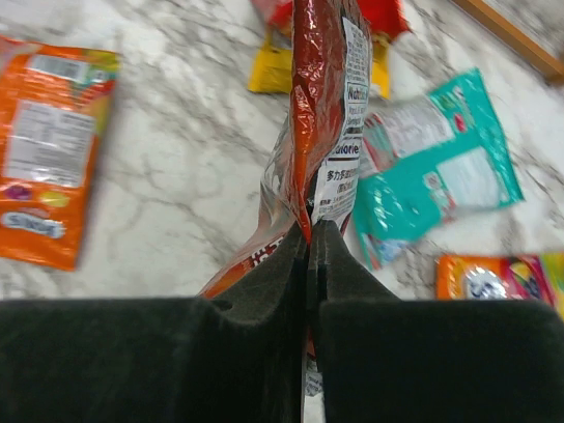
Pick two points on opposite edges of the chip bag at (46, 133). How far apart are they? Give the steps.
Real span ≈ 16.8 cm
Endpoints: (29, 261), (59, 47)
Span in the image = √((59 - 29)² + (261 - 47)²) = 216 px
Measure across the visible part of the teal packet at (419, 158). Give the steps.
Real span ≈ 11.1 cm
Endpoints: (397, 108), (447, 222)
Span in the image = √((447 - 397)² + (222 - 108)²) = 124 px
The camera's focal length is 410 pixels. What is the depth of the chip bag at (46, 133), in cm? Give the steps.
Distance = focal length × real span / span in the image = 410 × 16.8 / 216 = 31.9 cm
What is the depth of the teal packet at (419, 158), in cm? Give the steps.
Distance = focal length × real span / span in the image = 410 × 11.1 / 124 = 36.7 cm
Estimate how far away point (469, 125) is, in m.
0.38
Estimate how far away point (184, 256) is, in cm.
34.4
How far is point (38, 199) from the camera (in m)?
0.30
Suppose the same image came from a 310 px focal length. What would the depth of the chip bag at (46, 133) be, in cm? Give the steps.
Distance = focal length × real span / span in the image = 310 × 16.8 / 216 = 24.1 cm
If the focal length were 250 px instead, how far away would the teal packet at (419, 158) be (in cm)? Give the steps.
Distance = focal length × real span / span in the image = 250 × 11.1 / 124 = 22.4 cm
